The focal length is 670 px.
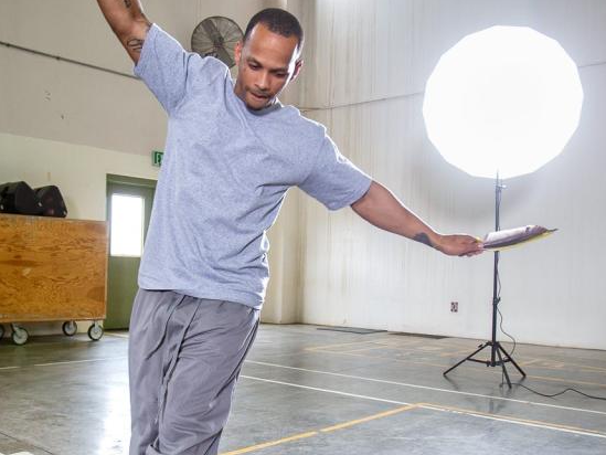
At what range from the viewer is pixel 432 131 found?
5.91m

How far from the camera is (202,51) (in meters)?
9.85

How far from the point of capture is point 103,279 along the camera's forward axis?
7912 mm

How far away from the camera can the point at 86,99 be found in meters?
8.64

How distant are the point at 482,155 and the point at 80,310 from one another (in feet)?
15.7

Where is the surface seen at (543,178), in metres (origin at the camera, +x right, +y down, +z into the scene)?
(3.02, -0.62, 8.83)

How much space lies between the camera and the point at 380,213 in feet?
7.21

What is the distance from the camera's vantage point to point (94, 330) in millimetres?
7935

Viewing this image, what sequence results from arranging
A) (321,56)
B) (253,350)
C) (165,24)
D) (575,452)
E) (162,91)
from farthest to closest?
(321,56)
(165,24)
(253,350)
(575,452)
(162,91)

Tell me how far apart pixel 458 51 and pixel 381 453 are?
3.50 metres

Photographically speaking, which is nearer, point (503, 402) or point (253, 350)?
point (503, 402)

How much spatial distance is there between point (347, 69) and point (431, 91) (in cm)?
537

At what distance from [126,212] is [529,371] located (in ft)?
18.3

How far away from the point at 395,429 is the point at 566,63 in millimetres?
3271

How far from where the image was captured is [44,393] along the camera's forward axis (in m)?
4.48

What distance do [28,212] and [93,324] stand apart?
1.61m

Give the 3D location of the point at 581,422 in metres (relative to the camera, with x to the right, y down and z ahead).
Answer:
(1.71, 1.21, 4.33)

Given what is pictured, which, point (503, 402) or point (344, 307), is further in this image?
point (344, 307)

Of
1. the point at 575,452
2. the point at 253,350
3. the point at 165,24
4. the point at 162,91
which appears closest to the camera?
the point at 162,91

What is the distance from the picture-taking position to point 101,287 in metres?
7.89

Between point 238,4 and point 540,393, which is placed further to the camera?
point 238,4

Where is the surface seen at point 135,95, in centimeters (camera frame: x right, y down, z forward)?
(-236, -185, 929)

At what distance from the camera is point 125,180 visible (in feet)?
30.0
